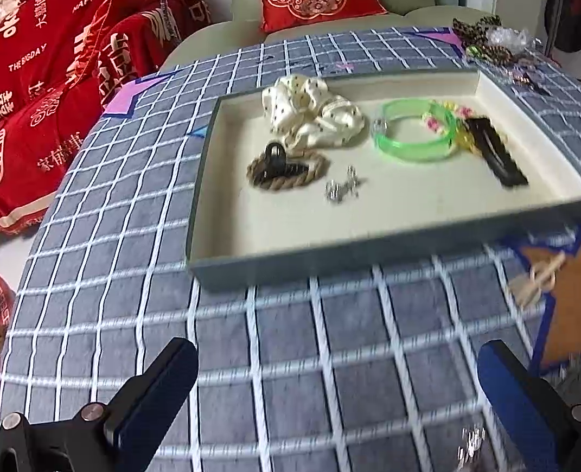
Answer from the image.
<question>Tell me if the cream scrunchie at (310, 113) is farther away than the point at (400, 350). Return a boolean.</question>
<answer>True</answer>
<question>Tell me if the cream tray at (532, 127) is farther away than the wooden clip at (537, 280). Return a boolean.</question>
<answer>True</answer>
<question>Tell me if the black clip at (497, 153) is farther away than the point at (273, 48). Return a boolean.</question>
<answer>False</answer>
<question>Tell me if the point at (295, 122) is farther away than the point at (344, 293). Return a boolean.</question>
<answer>True</answer>
<question>Tell me if the point at (461, 352) is farther away than the point at (471, 241). Return a boolean.</question>
<answer>False</answer>
<question>I'd like the distance from the camera to the point at (445, 342). [centimetres]</question>
<answer>16.6</answer>
